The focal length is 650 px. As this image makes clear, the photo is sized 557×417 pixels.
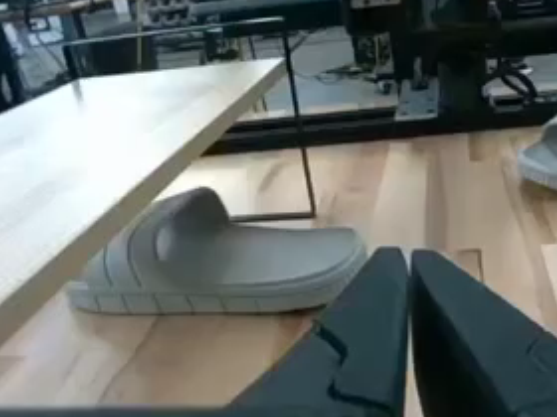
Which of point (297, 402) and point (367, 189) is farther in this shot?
point (367, 189)

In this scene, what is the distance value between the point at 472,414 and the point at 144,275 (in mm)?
402

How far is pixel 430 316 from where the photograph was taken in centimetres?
8.4

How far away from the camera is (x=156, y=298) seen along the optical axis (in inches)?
17.01

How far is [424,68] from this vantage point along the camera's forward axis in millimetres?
717

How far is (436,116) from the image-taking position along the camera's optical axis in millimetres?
667

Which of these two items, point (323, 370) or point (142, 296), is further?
point (142, 296)

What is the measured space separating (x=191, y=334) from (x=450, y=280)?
12.38 inches

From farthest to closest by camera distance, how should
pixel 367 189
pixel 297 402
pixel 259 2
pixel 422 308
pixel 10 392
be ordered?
pixel 259 2 → pixel 367 189 → pixel 10 392 → pixel 422 308 → pixel 297 402

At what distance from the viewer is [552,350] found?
0.223 feet

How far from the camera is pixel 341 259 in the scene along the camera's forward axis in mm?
423

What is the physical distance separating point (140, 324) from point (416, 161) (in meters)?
0.292

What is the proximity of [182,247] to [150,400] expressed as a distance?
0.138 m

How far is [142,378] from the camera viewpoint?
0.364 m

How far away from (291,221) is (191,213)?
109mm

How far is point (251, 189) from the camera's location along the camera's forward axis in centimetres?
61.1

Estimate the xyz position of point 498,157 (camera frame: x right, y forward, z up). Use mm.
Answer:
(195, 552, 45)

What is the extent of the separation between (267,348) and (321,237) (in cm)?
11.4

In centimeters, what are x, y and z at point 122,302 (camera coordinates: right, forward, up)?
(-10.0, 43.9, -6.1)

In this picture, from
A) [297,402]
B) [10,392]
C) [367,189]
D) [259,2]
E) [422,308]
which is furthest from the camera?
[259,2]

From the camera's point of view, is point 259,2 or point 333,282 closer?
point 333,282

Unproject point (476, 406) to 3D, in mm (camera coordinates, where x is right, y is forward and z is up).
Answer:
(21, 67, -21)

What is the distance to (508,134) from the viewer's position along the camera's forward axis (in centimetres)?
61.1
